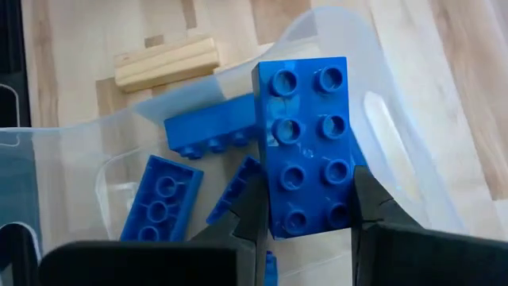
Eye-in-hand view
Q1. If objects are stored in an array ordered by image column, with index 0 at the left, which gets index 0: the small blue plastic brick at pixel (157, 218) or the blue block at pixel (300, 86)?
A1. the small blue plastic brick

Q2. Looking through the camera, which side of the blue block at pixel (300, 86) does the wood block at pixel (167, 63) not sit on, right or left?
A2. right

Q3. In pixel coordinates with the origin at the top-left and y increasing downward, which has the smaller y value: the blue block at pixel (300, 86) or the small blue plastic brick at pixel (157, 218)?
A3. the blue block

